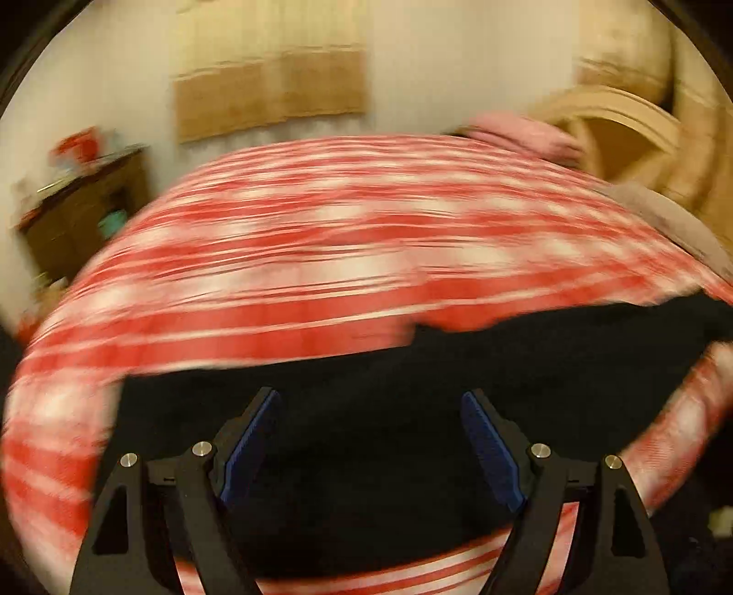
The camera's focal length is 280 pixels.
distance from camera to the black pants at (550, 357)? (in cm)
19.0
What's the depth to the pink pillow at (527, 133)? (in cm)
95.5
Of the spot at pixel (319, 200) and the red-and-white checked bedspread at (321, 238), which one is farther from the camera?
spot at pixel (319, 200)
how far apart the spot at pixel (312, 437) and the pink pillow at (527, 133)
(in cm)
144.7
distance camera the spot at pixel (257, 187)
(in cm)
53.2
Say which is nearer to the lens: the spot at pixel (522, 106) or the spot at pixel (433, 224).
spot at pixel (433, 224)
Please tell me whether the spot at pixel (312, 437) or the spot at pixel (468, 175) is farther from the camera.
spot at pixel (468, 175)
